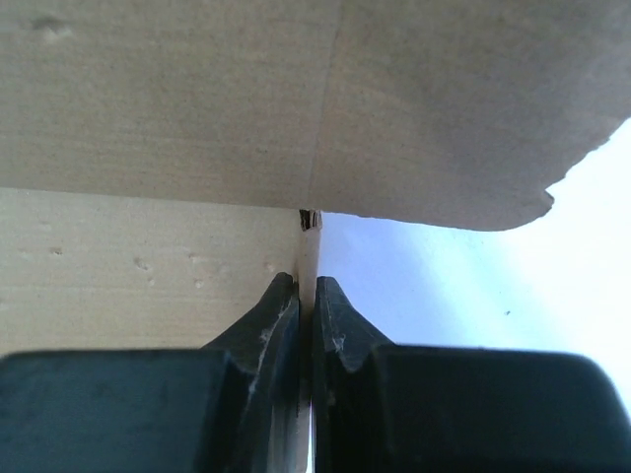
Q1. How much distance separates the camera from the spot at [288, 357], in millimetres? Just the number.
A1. 69

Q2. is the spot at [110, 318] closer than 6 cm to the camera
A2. nope

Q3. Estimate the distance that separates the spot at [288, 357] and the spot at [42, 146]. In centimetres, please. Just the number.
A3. 6.2

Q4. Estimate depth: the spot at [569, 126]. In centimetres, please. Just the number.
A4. 7.3

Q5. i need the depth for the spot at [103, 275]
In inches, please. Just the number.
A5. 5.3

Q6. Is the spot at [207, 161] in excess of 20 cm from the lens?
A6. nope

